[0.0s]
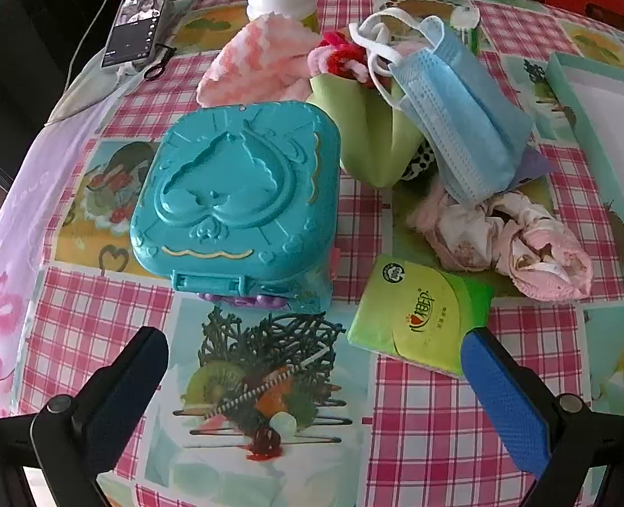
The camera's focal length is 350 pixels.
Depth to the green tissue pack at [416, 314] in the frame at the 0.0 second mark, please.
15.0cm or so.
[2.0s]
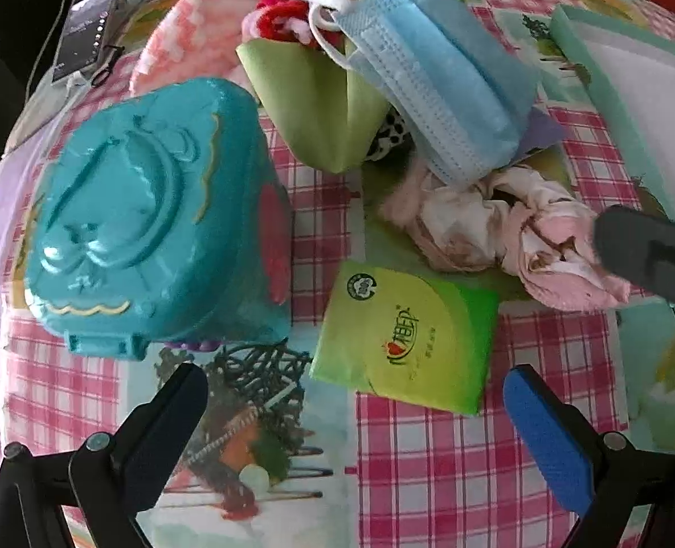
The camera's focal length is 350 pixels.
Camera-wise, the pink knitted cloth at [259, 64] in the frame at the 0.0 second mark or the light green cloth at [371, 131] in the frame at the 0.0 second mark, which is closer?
Closer: the light green cloth
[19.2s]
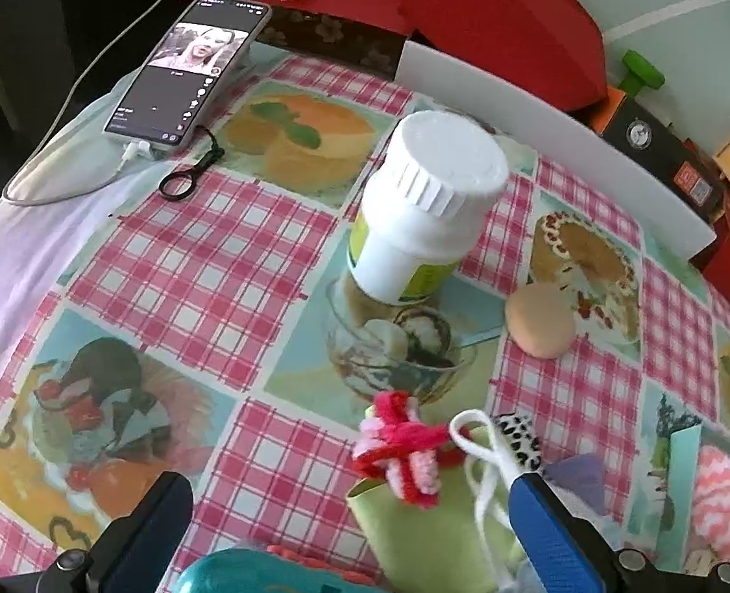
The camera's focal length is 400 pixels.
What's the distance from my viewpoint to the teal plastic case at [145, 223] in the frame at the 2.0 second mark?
The depth is 7.0cm.
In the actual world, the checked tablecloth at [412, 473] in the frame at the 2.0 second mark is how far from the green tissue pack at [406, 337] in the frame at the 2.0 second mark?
Best guess: 5.6cm.
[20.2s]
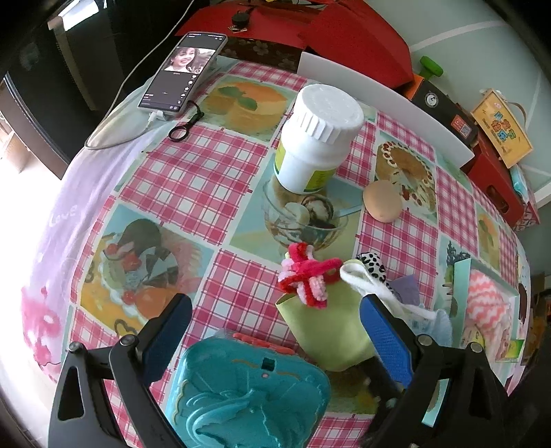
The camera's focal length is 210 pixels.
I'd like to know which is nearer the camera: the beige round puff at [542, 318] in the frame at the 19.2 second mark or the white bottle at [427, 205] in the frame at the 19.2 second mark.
The white bottle sits closer.
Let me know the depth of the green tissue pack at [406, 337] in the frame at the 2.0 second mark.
Estimated at 11.6cm.
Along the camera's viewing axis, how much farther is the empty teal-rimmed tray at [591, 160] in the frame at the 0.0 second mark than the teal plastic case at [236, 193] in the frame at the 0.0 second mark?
Just about 7.4cm.
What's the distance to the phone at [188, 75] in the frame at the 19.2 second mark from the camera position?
Roughly 24.7cm.
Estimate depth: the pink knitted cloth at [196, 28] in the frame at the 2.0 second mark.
About 14.5cm.
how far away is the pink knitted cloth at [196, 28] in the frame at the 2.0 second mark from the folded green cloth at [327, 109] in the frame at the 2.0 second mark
10.3cm or so.
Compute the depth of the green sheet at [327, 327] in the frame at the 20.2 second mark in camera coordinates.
13.7cm, roughly.
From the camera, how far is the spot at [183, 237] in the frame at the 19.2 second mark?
21.3cm.
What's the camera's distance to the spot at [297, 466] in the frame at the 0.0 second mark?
It's about 14.3cm away.
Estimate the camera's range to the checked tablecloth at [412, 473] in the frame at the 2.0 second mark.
The depth is 11.9cm.
